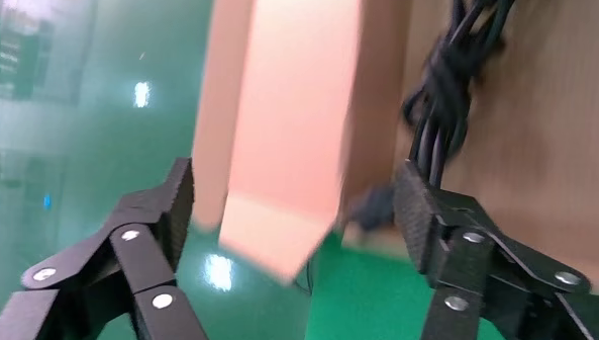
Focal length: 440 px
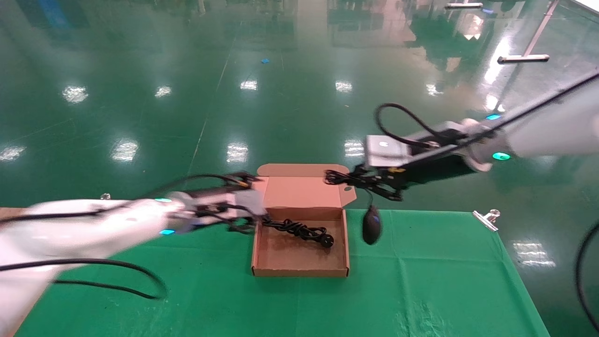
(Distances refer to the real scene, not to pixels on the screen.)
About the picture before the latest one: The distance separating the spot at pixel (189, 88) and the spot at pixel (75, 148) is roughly 0.71m.
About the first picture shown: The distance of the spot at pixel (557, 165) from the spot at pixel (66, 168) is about 1.87m.
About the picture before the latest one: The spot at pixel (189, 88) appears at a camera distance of 1.33m.
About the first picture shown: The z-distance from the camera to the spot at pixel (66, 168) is 1.75m.
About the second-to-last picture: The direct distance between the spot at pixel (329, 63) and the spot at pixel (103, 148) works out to 1.50m.
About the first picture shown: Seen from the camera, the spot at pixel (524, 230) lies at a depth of 0.25m.
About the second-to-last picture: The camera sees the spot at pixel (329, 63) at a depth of 0.30m.
